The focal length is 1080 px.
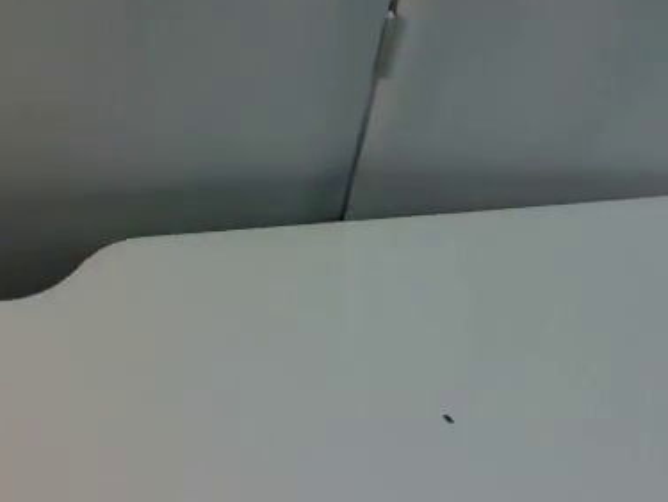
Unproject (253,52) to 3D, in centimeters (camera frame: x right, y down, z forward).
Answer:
(-3.5, -8.7, 48.4)

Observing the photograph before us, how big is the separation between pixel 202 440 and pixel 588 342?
0.21m

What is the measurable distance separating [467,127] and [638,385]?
0.16 meters

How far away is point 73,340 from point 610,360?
27.2 cm

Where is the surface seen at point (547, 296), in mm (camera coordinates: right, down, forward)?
(113, 24, 573)

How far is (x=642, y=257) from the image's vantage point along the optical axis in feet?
1.93

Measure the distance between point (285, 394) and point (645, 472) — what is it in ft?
0.60

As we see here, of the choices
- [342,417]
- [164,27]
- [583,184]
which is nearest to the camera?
[164,27]

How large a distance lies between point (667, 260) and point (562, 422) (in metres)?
0.11

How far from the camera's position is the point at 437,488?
519 millimetres

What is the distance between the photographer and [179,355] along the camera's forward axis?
536 millimetres

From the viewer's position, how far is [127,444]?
513 mm

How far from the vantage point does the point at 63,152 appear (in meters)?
0.53

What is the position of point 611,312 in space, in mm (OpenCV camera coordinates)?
(146, 33, 573)

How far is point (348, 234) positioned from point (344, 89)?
0.09 m

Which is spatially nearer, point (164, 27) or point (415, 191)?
point (164, 27)

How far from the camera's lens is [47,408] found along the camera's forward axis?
516mm

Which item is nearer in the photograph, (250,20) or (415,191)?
(250,20)

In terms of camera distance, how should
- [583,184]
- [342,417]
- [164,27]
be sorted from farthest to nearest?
[583,184] > [342,417] > [164,27]

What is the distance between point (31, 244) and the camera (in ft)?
1.95

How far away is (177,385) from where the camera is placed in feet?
1.74

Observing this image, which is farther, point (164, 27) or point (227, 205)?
point (227, 205)

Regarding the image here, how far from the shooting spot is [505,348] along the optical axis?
557 millimetres
